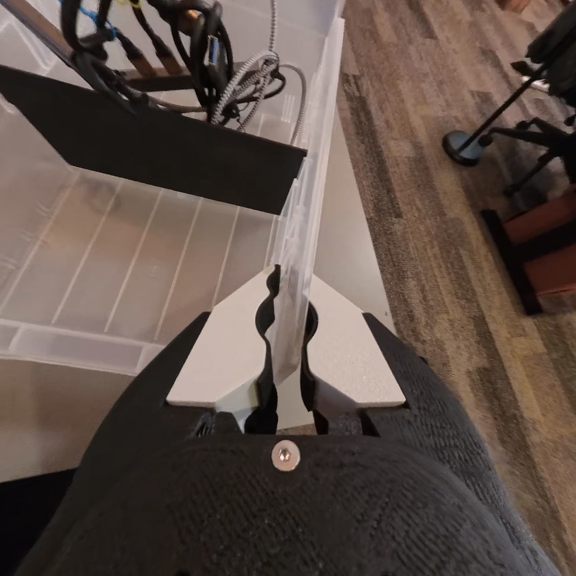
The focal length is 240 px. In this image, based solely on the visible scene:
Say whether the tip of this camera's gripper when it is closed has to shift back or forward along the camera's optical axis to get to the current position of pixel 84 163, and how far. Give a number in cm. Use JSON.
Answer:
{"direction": "forward", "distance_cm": 4.2}

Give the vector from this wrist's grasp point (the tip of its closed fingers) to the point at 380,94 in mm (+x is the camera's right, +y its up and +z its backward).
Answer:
(554, 1144, -1293)

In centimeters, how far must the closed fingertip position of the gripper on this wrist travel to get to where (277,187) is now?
6.9

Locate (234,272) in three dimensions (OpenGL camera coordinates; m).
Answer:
(-0.046, 0.014, -0.207)

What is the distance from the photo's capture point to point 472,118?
1.536 meters

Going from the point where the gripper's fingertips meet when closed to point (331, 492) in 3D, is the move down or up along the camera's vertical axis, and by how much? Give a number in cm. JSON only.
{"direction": "down", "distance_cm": 5.1}

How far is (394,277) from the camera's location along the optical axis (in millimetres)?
1060

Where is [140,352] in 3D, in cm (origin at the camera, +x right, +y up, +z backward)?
(-8.5, -3.7, -13.9)

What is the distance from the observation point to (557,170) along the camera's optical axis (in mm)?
1508

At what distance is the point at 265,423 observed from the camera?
0.174m

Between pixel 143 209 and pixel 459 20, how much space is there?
10.051 ft

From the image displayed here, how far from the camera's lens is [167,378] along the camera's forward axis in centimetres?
7.1

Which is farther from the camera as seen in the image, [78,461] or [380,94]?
[380,94]

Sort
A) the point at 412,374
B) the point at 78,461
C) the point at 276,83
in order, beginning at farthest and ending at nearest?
the point at 276,83 > the point at 78,461 > the point at 412,374

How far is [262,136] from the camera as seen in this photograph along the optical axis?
26.1 centimetres

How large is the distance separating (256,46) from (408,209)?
3.858 ft

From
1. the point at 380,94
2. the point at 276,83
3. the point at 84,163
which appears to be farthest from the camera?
the point at 380,94

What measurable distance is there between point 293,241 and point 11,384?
0.203 metres

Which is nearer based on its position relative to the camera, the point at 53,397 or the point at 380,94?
the point at 53,397

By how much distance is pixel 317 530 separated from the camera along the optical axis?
4.1cm

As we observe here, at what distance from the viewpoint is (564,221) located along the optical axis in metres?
1.020

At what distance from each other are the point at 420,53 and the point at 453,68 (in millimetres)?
255

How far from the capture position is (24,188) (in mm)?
197

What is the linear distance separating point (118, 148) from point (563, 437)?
1.598 meters

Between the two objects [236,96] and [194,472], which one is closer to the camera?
[194,472]

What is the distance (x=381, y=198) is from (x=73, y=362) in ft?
4.268

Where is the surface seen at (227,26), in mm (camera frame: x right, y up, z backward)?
(-53, 229, -212)
